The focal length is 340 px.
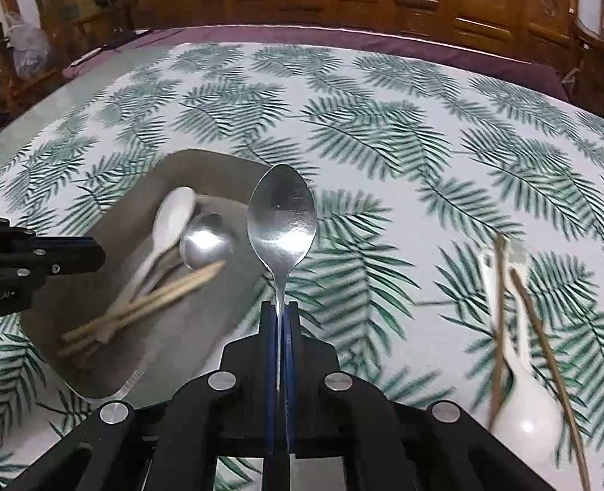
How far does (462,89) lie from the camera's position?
0.47 meters

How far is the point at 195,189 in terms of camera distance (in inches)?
12.53

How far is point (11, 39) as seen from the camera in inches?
42.84

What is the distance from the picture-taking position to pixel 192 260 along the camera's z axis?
261 millimetres

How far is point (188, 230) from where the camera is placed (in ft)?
0.88

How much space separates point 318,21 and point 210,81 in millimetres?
891

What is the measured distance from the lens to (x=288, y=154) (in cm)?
36.5

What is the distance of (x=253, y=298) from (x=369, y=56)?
52.8cm

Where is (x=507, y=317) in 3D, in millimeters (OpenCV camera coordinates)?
(153, 55, 220)

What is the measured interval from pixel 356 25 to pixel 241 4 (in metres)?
0.55

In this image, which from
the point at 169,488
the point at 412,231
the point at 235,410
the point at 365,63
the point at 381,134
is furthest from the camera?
the point at 365,63

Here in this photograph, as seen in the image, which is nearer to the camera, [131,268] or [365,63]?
[131,268]

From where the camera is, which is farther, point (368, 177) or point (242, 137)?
point (242, 137)

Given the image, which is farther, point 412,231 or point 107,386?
point 412,231

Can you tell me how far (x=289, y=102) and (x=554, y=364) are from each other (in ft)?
1.43

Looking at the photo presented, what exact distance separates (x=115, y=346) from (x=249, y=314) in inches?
4.16

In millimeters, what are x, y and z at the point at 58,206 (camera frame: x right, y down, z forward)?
(-294, -44, 340)

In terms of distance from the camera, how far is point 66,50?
1273 millimetres

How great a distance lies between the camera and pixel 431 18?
37.62 inches

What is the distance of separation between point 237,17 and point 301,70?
3.534ft

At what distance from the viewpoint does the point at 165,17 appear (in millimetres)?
1434

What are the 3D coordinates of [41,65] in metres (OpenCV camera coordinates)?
(-1.367, -0.942, 1.244)

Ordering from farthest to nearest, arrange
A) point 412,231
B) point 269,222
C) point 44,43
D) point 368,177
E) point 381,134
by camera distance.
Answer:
point 44,43 > point 381,134 > point 368,177 > point 412,231 > point 269,222
